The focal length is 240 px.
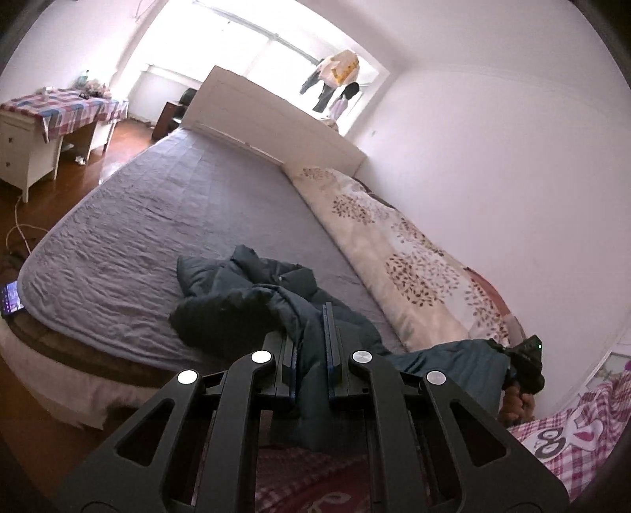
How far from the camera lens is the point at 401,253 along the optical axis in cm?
116.6

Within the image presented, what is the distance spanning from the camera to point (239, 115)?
1737mm

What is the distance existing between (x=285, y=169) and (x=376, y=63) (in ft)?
6.63

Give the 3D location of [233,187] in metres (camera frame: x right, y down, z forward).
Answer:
(-0.375, -0.315, 1.069)

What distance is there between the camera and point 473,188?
4.287 ft

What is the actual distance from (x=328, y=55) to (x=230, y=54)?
1464 millimetres

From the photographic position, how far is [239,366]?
0.07 metres

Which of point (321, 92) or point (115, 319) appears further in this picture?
point (321, 92)

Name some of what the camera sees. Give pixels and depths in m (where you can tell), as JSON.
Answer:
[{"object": "jacket", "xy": [252, 304]}, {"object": "bed", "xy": [130, 237], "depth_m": 0.429}]

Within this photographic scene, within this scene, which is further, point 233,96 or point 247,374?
point 233,96

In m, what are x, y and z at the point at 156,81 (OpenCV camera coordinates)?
(-2.209, -2.448, 2.183)

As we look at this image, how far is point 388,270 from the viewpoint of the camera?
107.2 cm

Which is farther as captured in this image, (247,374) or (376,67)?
(376,67)

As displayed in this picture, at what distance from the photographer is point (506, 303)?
95.3 cm

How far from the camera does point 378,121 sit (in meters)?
2.40

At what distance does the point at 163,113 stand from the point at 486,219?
3.44 m

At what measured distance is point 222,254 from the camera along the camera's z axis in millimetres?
604

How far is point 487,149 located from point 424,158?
585 millimetres
